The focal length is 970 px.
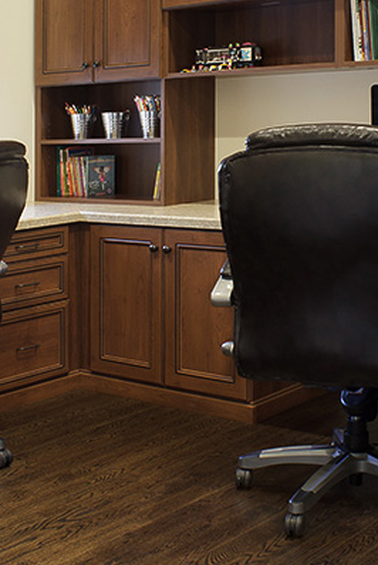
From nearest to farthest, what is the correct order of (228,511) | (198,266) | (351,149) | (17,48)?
(351,149) < (228,511) < (198,266) < (17,48)

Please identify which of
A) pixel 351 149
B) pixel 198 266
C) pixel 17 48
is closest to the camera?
pixel 351 149

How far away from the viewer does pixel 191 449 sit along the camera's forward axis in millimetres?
3405

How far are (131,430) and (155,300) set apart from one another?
57cm

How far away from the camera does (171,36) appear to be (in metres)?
4.22

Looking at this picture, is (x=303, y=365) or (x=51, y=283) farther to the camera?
(x=51, y=283)

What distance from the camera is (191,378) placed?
12.6 feet

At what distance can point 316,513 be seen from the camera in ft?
9.34

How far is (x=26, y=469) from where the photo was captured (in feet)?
10.6

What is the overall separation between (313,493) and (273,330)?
465 millimetres

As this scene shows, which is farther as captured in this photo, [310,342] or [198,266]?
[198,266]

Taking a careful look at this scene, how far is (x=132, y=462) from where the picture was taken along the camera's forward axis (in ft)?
10.8

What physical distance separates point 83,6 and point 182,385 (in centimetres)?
186

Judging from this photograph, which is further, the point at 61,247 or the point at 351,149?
the point at 61,247

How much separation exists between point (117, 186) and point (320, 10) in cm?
138

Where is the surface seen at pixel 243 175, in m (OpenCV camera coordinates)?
(0.14, -0.28, 2.53)

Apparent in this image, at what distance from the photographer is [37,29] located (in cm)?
467

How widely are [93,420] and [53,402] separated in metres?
0.32

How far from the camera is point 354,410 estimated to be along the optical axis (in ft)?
9.45

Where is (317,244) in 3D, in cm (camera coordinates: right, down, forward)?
(33, -10, 250)

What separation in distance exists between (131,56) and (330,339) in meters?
2.16

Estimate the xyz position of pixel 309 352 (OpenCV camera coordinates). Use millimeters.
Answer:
(323, 188, 2633)

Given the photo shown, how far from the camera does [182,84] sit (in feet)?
14.2
